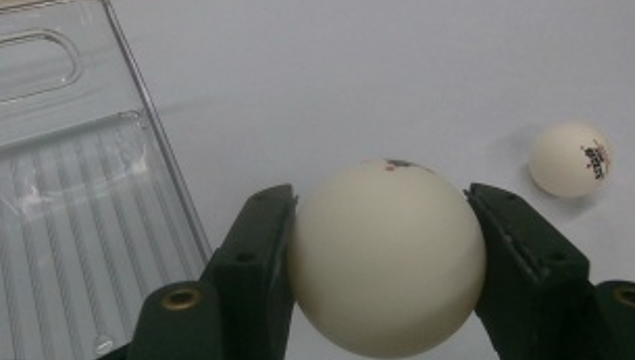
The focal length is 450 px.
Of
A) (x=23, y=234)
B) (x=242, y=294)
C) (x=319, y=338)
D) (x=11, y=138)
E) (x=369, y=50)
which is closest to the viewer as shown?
(x=242, y=294)

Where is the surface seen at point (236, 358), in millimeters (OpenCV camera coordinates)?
(-13, 29, 74)

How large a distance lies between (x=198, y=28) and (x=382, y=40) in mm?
121

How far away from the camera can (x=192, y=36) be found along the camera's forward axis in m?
0.30

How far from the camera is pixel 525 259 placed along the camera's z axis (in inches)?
2.79

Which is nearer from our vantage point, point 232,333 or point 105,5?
point 232,333

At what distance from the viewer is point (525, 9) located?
13.37 inches

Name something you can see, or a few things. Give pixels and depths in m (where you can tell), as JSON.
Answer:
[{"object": "clear bin", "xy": [30, 202]}, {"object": "white ball", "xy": [386, 256], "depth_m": 0.070}]

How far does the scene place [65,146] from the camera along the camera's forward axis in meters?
0.24

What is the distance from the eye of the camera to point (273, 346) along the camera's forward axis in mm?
75

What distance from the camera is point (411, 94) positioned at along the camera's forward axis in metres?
0.28

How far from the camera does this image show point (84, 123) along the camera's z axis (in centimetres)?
25.0

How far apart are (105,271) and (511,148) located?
22.5 cm

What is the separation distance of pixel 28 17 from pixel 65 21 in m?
0.01

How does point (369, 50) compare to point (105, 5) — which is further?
point (369, 50)

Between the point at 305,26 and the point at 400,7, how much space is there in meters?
0.07

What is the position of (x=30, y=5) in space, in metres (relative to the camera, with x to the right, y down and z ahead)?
(-0.120, -0.073, 0.196)

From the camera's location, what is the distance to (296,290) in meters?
0.09
